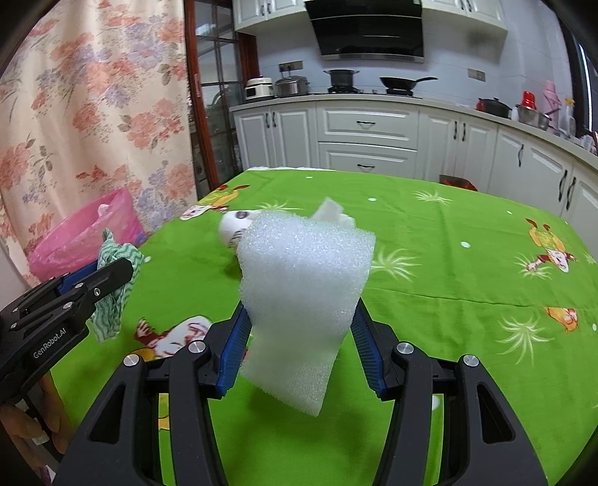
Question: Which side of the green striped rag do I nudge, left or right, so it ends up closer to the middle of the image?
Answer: left

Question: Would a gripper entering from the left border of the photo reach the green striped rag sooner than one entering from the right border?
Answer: yes

